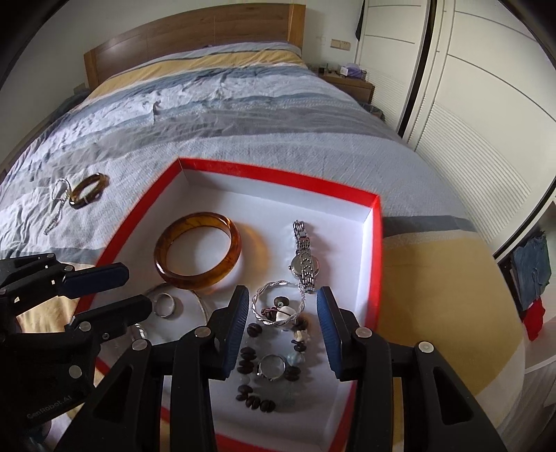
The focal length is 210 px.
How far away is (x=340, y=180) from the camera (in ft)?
0.77

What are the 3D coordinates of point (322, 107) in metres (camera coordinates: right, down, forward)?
(0.086, -0.281, 0.400)

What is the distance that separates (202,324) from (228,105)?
439mm

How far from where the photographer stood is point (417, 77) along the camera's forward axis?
2.544 ft

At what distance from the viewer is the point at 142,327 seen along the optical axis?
131 mm

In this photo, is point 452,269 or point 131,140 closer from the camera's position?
point 452,269

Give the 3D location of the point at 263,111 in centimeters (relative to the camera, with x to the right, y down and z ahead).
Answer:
(-3.7, -24.6, 36.9)

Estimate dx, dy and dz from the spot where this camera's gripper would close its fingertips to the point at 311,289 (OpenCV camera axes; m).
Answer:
(0.021, 0.003, 0.028)

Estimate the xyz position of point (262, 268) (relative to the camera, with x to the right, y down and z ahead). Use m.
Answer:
(-0.016, 0.025, 0.169)

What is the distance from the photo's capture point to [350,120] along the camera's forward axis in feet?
1.19

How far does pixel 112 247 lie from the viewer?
13.8 cm

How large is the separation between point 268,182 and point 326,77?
143.7 cm

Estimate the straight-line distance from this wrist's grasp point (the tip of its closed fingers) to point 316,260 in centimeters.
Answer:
5.1

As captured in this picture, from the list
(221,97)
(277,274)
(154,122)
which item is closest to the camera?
(277,274)

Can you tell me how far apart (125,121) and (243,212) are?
52.4 centimetres

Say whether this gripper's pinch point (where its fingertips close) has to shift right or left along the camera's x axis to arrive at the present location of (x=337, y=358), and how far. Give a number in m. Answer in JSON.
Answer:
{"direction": "right", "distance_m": 0.020}

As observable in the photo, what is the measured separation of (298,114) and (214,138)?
178 mm

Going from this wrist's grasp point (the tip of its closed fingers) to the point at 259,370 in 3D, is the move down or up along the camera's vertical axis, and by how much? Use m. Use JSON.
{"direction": "down", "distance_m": 0.052}

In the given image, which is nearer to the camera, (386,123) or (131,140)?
(131,140)

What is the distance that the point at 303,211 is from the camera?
202 millimetres

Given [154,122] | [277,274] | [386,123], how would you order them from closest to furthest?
[277,274] → [154,122] → [386,123]

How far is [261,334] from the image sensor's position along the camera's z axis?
5.42 inches

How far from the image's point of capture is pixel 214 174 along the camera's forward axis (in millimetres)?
203

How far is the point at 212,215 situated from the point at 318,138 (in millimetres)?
205

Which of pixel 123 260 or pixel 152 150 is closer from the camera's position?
pixel 123 260

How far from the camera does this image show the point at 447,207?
0.23 metres

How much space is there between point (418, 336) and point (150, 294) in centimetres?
22.0
